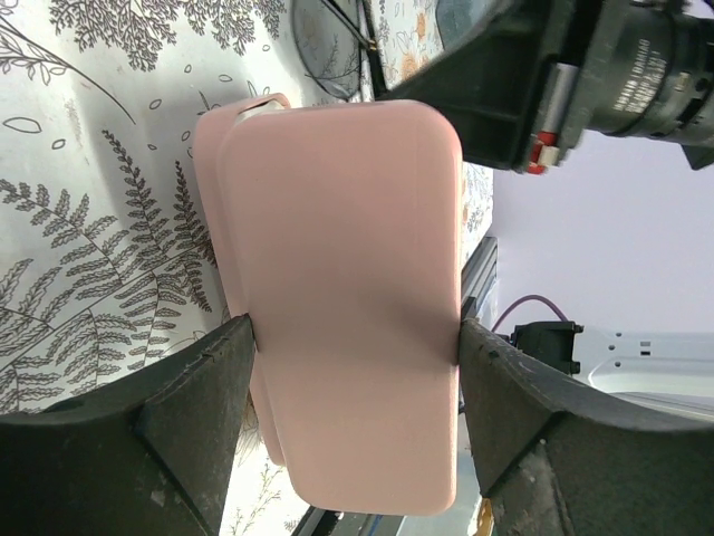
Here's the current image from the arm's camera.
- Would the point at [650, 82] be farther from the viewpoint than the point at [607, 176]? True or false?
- False.
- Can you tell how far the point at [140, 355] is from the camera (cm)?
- 15.3 centimeters.
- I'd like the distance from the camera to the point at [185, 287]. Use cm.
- 16.9 centimeters.
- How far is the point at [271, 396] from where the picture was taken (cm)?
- 15.7 centimeters.
